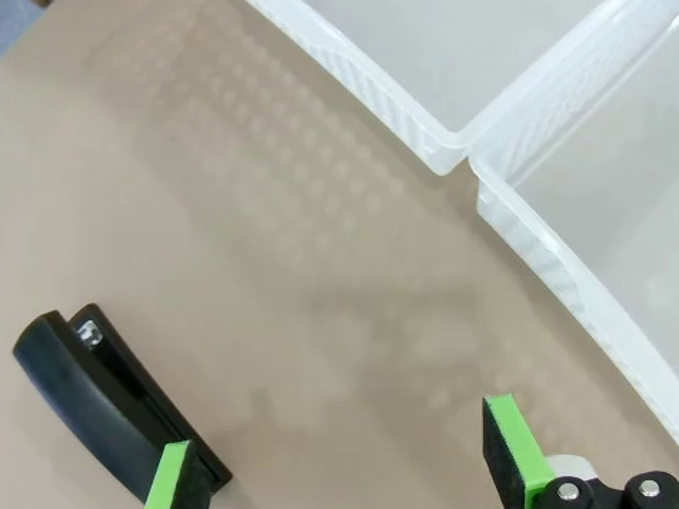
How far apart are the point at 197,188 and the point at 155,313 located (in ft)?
0.227

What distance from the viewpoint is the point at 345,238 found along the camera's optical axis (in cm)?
25.1

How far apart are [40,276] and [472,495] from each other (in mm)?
263

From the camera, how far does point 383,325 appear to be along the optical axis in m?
0.242

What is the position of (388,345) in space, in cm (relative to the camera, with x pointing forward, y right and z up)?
(24.0, 2.3, -4.2)

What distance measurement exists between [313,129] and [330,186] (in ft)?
0.106

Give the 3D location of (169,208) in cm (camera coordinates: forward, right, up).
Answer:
(26.4, -9.0, 2.5)

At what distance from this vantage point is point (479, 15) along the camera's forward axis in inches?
10.22

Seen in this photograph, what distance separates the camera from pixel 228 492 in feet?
0.780

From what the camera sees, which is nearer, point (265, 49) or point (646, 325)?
point (646, 325)

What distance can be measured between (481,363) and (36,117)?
30.0 centimetres

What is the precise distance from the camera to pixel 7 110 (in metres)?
0.291

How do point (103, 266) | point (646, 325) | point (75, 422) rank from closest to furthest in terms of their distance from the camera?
point (75, 422) → point (646, 325) → point (103, 266)

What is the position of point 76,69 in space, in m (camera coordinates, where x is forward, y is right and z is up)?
(0.288, -0.166, 0.120)

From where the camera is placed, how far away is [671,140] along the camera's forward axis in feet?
0.776

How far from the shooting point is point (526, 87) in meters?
0.177

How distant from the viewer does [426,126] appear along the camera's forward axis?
0.179 m

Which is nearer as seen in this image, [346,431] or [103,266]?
[346,431]

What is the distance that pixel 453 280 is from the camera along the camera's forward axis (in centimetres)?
24.1

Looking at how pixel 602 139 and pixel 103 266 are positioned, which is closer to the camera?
pixel 602 139

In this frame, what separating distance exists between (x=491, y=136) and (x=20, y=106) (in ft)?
0.959

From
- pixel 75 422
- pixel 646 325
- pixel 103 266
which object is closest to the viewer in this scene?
pixel 75 422

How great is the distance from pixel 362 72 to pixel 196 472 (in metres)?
0.149
